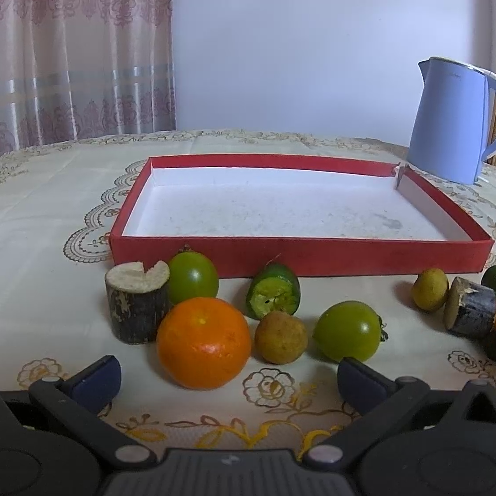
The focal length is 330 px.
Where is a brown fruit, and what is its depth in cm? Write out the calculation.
Location: (281, 338)
Edge pixels: (255, 334), (308, 342)
Span in pixels = √((308 - 255)² + (342 - 334)²) = 54 px
Physical span ≈ 2.6 cm
Depth = focal length × physical span / span in pixels = 330 × 2.6 / 54 = 15.9 cm
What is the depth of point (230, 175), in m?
0.350
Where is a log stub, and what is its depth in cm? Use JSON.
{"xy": [137, 300], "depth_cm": 15.5}
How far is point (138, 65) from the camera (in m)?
1.011
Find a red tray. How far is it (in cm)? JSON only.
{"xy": [301, 261], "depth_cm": 21.0}
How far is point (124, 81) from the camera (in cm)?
99.8
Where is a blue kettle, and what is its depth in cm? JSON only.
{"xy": [455, 119], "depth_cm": 42.1}
